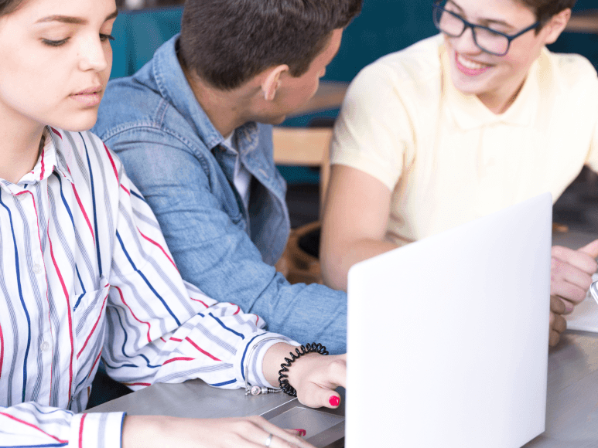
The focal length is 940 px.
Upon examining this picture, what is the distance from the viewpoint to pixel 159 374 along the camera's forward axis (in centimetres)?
122

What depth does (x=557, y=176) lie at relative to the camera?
1946 millimetres

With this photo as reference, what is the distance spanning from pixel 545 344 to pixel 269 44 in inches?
26.4

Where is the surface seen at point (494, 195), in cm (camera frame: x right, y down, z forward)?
(39, -6, 191)

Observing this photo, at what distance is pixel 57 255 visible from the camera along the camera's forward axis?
116 centimetres

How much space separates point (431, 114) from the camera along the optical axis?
183 centimetres

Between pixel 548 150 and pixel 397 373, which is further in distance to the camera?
pixel 548 150

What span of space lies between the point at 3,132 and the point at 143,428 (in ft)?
1.30

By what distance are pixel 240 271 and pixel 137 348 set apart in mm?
197

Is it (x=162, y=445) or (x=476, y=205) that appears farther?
(x=476, y=205)

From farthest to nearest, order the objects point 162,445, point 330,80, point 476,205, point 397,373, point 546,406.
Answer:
1. point 330,80
2. point 476,205
3. point 546,406
4. point 162,445
5. point 397,373

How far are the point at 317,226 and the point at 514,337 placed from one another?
1340mm

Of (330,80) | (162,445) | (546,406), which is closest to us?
(162,445)

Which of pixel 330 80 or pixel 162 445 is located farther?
pixel 330 80

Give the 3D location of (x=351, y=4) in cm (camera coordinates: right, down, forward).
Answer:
(8, -35, 150)

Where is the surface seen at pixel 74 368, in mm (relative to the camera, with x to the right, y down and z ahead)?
(-294, 190, 1216)

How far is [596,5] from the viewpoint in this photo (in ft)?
22.5

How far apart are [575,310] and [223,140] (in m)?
0.60

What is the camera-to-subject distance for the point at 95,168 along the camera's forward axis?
124cm

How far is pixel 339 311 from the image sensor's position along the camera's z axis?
1.34 metres

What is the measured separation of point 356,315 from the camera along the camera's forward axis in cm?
71

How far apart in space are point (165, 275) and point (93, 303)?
11 centimetres

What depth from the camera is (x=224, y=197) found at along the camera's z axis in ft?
5.03
